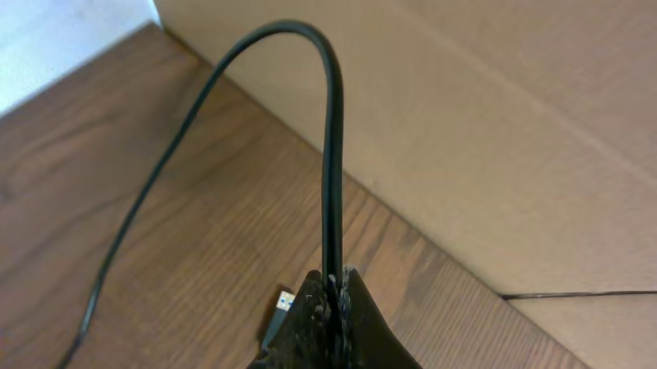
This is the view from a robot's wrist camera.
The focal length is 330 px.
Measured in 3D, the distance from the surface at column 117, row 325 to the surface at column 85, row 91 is 19.2 cm.
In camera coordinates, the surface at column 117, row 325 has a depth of 22.3 cm.
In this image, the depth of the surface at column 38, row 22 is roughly 24.3 cm.
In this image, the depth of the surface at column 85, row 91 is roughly 27.8 cm.
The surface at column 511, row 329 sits 26.7 cm from the camera.
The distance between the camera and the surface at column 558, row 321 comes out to 25.0 cm.
